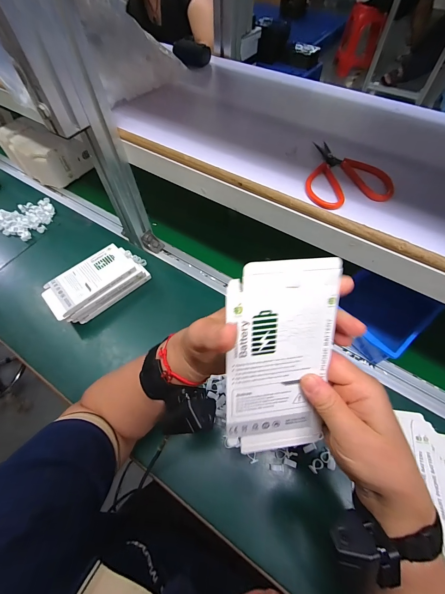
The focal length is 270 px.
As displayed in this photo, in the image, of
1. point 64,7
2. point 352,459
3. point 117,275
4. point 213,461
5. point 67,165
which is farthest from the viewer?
point 67,165

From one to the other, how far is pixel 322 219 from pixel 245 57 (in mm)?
2664

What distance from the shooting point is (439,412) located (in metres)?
0.413

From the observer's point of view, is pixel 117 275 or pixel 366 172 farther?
pixel 117 275

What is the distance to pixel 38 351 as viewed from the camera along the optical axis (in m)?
0.471

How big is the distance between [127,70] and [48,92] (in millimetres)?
148

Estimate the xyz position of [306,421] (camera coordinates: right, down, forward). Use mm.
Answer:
(75, 111, 243)

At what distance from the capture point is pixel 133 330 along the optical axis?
0.562 m

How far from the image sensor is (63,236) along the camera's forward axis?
602 mm

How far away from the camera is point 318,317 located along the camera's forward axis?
21.3 cm

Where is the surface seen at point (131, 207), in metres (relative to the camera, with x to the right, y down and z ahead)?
(-0.169, -0.166, 0.504)

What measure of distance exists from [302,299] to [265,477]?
305 mm

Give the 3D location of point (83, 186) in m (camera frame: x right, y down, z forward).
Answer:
(-0.362, -0.288, 0.709)

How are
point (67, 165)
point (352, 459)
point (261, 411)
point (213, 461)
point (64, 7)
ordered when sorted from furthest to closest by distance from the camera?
point (67, 165) > point (213, 461) > point (64, 7) > point (261, 411) > point (352, 459)

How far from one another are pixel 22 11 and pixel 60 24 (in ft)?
0.124

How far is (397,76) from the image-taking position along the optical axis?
1.938 metres

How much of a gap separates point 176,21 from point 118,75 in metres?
0.748

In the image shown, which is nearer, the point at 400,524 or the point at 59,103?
the point at 400,524

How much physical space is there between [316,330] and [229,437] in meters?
0.119

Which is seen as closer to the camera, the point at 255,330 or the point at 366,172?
the point at 255,330

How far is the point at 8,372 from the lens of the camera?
1088 mm

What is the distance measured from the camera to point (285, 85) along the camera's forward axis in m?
0.524

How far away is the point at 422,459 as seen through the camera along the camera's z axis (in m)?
0.355
